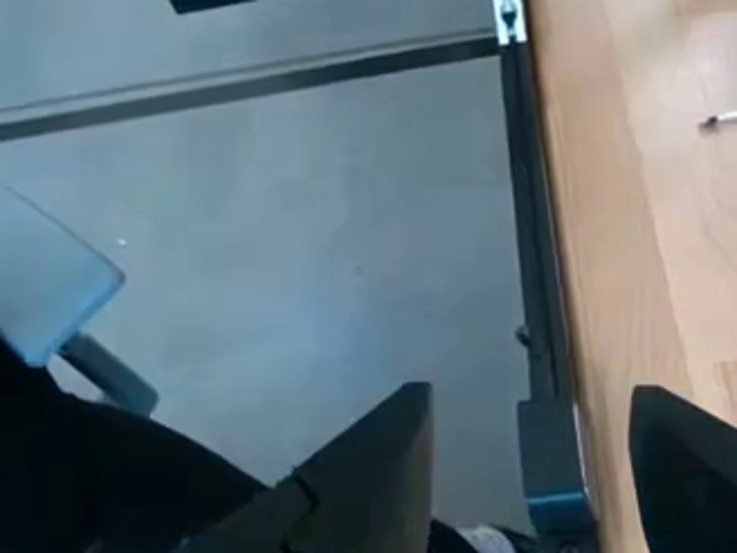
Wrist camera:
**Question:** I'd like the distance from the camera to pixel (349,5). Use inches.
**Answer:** I'd say 79.2 inches.

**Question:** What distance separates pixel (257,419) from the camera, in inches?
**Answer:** The depth is 54.7 inches.

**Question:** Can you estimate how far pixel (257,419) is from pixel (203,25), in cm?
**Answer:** Around 124.6 centimeters, point to point.

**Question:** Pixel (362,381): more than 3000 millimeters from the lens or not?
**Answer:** No

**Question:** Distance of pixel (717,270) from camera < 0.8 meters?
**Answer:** Yes

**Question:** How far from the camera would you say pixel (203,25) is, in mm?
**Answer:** About 2136 millimeters from the camera.

